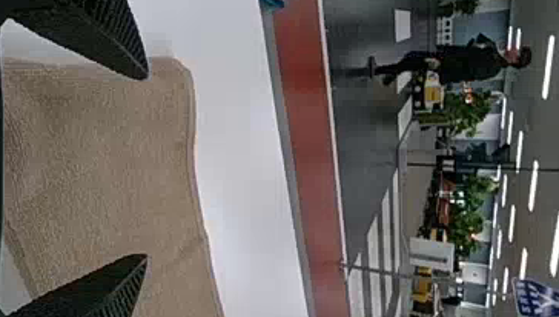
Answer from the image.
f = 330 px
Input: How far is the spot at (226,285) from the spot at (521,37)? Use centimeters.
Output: It comes to 1264.8 cm.
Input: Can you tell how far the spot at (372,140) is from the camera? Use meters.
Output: Roughly 4.692 m from the viewpoint.
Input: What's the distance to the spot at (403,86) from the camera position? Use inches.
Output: 277.8 in.
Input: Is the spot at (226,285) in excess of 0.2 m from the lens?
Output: yes
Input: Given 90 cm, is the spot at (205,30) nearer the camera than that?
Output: yes
